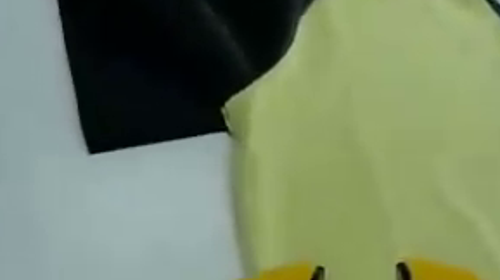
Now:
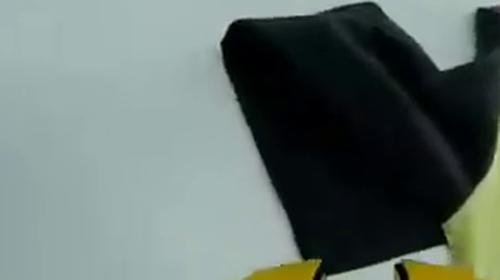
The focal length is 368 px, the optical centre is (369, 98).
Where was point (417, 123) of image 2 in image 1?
[198, 9]
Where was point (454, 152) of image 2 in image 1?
[239, 43]
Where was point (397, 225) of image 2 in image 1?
[177, 109]
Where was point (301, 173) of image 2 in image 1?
[97, 60]
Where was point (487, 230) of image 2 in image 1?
[277, 122]
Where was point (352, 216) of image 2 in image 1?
[135, 99]
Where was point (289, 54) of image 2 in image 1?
out of view
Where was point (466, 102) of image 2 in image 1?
out of view
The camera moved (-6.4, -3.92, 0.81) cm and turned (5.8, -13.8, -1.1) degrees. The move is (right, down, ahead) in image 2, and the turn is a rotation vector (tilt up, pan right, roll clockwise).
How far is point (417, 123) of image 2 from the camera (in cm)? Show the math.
In image 1: (198, 9)
Lens distortion: too large to triangulate
Depth by eye ≈ 17.3 cm
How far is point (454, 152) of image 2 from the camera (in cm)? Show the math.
In image 1: (239, 43)
Lens distortion: too large to triangulate
Depth by eye ≈ 18.4 cm
